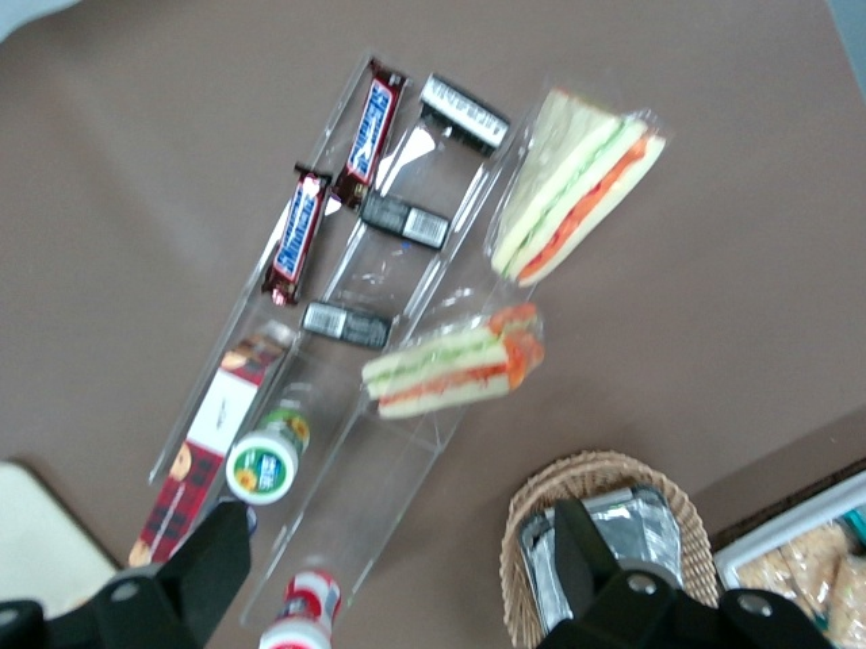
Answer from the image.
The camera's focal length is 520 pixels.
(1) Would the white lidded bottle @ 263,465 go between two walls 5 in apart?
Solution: yes
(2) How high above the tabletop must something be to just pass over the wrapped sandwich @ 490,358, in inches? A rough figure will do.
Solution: 10 in
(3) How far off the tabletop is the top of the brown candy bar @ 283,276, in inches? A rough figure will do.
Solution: 2 in
